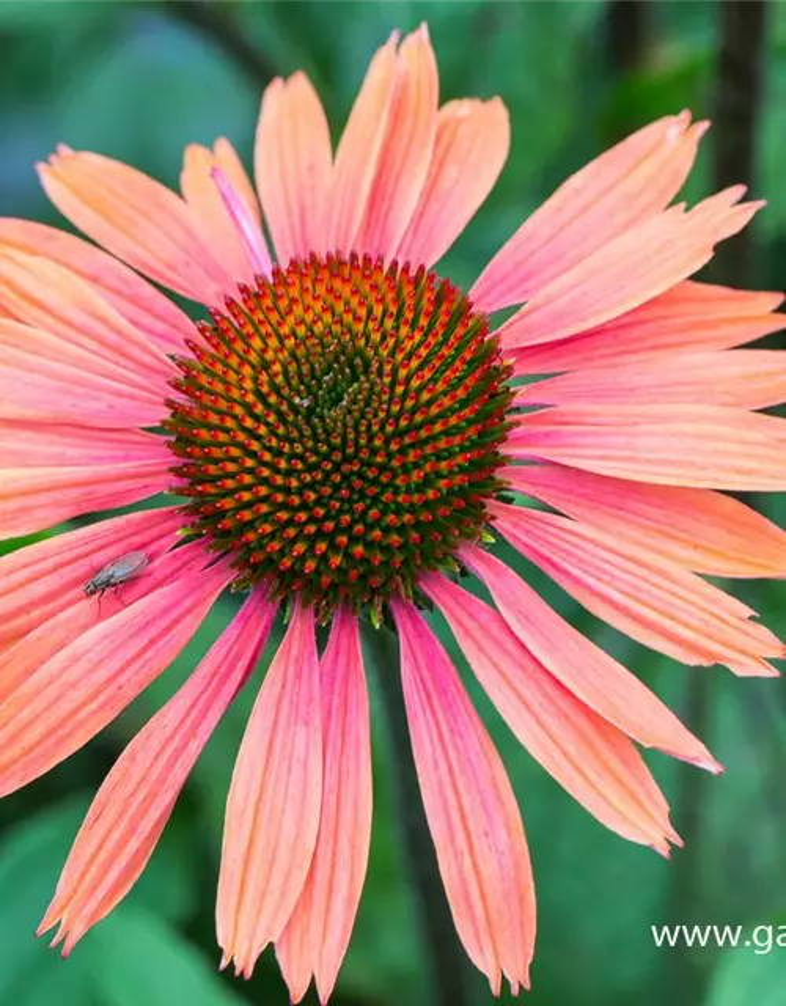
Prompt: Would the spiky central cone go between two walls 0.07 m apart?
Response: yep

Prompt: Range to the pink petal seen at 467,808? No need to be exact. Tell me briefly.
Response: Around 0.17 m.

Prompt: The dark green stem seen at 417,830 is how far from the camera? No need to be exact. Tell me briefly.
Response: Somewhere near 0.20 m.

